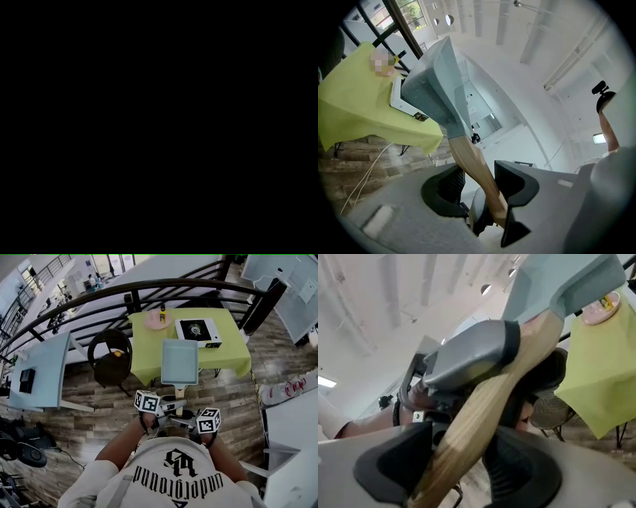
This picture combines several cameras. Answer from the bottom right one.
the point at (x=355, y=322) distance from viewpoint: 1.96 meters
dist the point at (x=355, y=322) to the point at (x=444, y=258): 3.25 meters
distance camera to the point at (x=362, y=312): 2.19 meters
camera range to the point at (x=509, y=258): 4.77 meters
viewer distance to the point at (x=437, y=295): 4.52 meters
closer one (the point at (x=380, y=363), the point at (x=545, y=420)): the point at (x=545, y=420)
